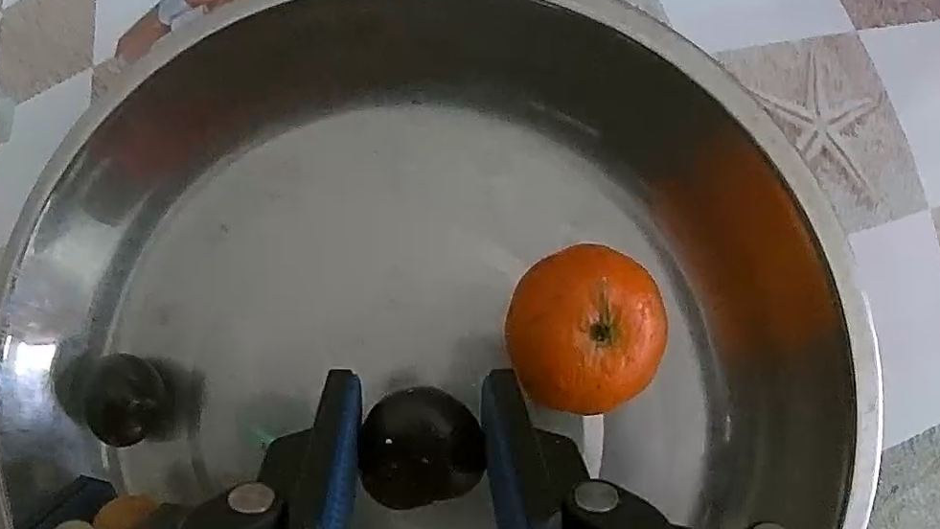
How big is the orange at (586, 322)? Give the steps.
Physical span ≈ 3.7 cm
Endpoints: (586, 243), (586, 416)
Apparent span = 416 - 243 = 173 px
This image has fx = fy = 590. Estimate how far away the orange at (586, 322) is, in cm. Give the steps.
Depth = focal length * physical span / apparent span = 590 * 3.7 / 173 = 12.6 cm
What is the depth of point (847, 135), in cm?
13.7
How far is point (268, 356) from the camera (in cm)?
15.9
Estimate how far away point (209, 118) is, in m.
0.163
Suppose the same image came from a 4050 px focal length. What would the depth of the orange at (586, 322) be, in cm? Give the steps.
Depth = focal length * physical span / apparent span = 4050 * 3.7 / 173 = 86.6 cm
